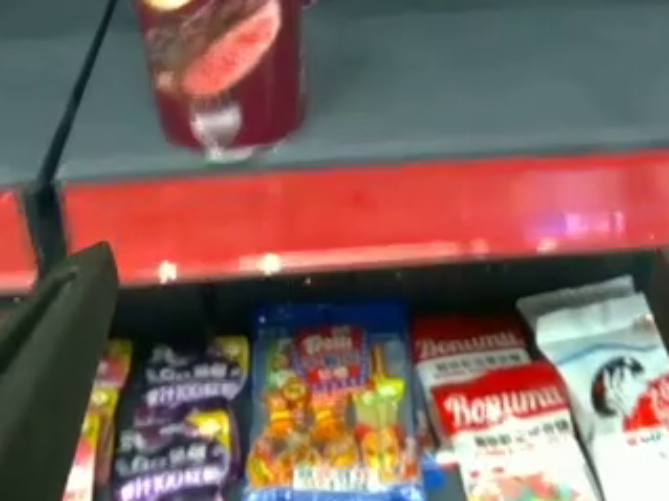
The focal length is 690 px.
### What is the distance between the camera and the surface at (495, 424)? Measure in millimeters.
619

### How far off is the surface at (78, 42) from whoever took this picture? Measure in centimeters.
38.4

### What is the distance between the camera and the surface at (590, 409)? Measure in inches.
24.8

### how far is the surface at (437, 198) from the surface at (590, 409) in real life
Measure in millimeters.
429

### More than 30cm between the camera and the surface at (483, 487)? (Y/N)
Y

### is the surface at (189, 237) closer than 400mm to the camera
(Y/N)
Y

